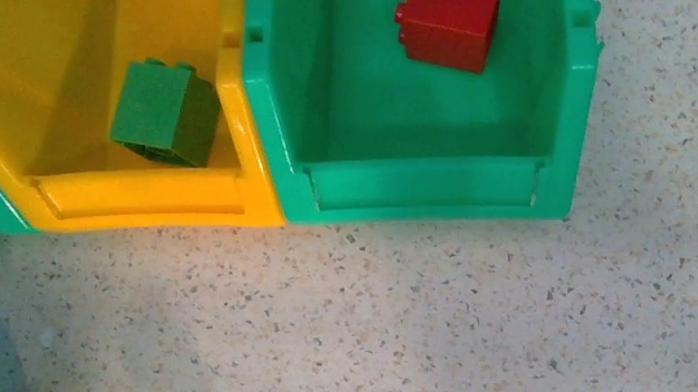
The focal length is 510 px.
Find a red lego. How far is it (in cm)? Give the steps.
Location: (447, 18)
Edges: (400, 3), (495, 24)
Size in the image = sqrt((495 - 400)^2 + (24 - 3)^2) = 97 px
Real size ≈ 4.3 cm
Depth = focal length * real size / size in the image = 510 * 4.3 / 97 = 22.6 cm
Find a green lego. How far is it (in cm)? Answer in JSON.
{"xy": [168, 109], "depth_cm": 22.8}
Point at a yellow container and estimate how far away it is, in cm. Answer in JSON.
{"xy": [84, 14], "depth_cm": 25.2}
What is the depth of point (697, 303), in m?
0.227
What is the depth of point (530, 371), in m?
0.231
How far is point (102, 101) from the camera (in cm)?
26.2
